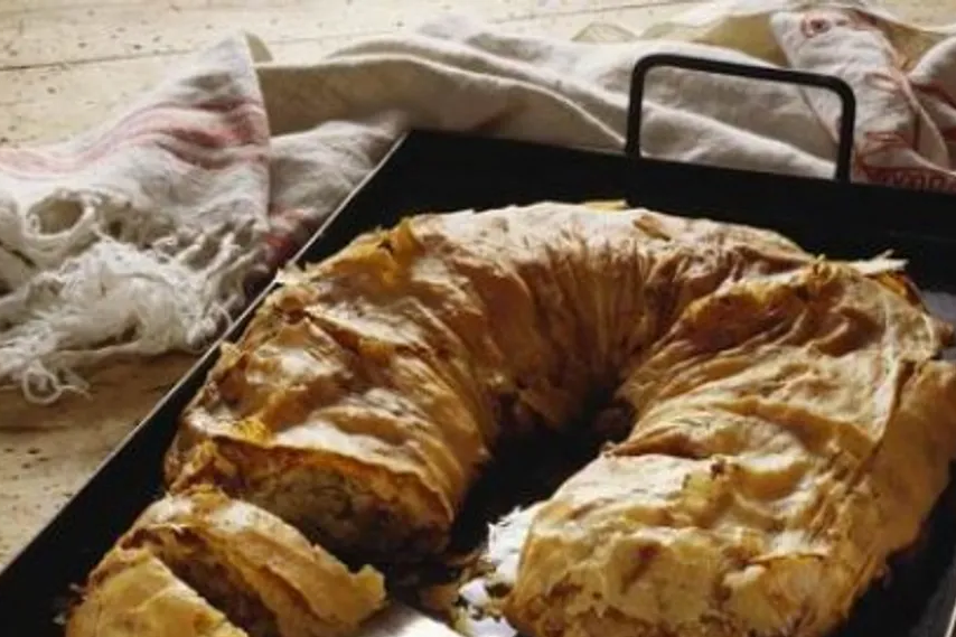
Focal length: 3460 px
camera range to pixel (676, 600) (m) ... 1.15
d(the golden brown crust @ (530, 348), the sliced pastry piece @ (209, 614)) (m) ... 0.21
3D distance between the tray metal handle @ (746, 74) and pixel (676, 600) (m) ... 0.38
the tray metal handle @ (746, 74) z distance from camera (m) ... 1.46
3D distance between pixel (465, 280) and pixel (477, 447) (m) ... 0.08
